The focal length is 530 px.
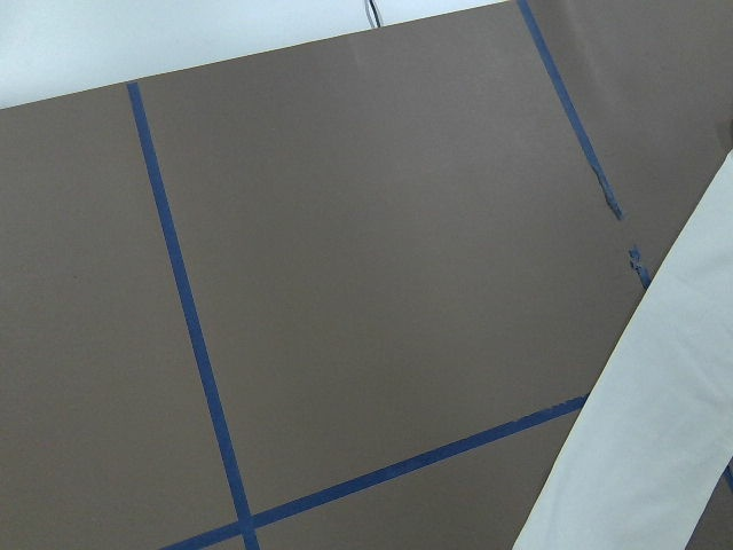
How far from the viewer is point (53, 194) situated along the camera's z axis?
460 mm

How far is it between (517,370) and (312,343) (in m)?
0.180

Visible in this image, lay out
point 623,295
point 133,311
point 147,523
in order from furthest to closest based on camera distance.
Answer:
1. point 623,295
2. point 133,311
3. point 147,523

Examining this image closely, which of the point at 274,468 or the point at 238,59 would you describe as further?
the point at 238,59

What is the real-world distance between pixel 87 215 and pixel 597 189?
1.536 ft

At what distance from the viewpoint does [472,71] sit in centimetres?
53.3

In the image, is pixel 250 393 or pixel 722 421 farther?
pixel 722 421

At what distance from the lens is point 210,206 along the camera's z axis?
0.472 metres

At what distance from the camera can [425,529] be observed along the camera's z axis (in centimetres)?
42.6

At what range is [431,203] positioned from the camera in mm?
494

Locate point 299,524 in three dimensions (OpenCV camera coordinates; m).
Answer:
(-0.053, 0.193, 0.418)

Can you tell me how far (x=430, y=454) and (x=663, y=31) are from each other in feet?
1.663

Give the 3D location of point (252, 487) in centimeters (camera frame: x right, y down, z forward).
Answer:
(-9.0, 16.5, 42.0)

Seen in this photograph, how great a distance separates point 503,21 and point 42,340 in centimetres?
52.7

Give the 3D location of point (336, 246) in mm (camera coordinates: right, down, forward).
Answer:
(-28, -28, 475)

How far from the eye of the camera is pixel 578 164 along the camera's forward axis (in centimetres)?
52.1

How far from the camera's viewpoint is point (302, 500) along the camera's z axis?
1.386 feet

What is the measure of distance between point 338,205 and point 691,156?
36.2cm

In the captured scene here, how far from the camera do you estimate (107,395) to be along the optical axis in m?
0.425

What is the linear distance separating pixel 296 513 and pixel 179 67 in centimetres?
45.9

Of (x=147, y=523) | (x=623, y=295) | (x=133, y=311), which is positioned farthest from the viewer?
(x=623, y=295)

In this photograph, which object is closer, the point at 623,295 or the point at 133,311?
the point at 133,311

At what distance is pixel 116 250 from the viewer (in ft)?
1.489
